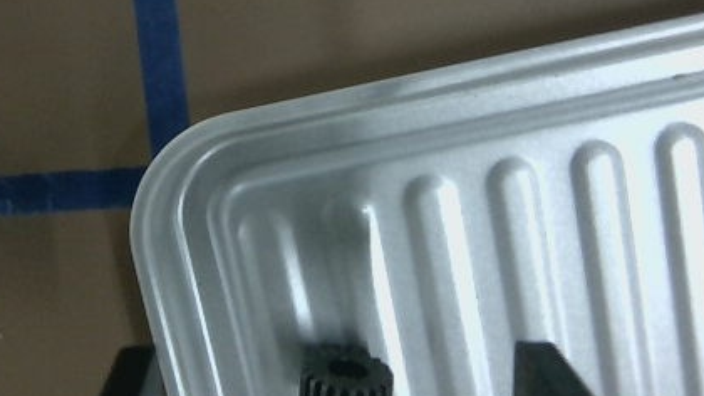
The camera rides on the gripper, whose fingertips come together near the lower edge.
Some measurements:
Aligning with the small black toothed bearing gear at pixel [346, 386]. Lateral correction? Vertical correction (centimeters)? Number only. Use signs: + is right and down. Answer: +0.4, +0.9
